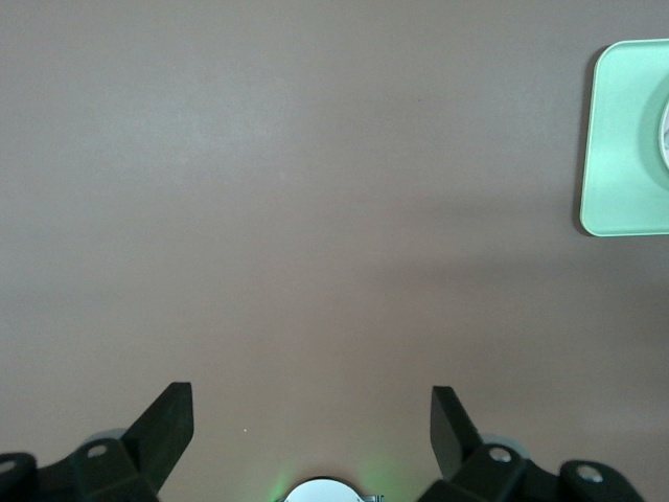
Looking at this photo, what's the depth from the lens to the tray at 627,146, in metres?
Maybe 0.577 m.
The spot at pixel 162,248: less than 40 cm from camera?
No.
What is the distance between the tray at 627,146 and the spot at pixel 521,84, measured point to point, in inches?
I'd say 7.2 in.
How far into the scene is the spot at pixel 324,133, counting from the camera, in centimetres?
It's about 57.9 cm away.
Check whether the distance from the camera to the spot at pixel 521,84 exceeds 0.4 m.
Yes.
